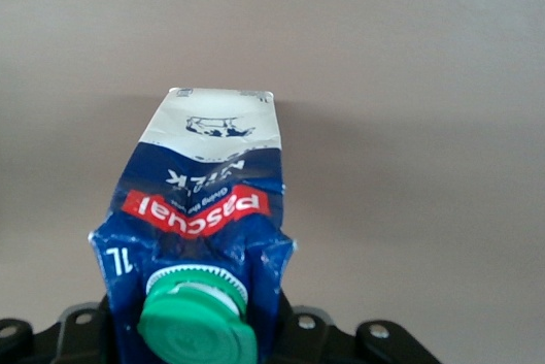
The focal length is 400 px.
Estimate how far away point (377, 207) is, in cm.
41.3
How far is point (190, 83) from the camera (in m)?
0.38
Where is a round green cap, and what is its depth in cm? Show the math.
Pixel: (192, 325)
Endpoints: (140, 320), (243, 320)
Apparent size = 243 − 140 = 103 px
Actual size ≈ 3.0 cm
Distance from the camera = focal length × actual size ÷ apparent size = 400 × 3.0 ÷ 103 = 11.7 cm
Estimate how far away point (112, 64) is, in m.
0.38
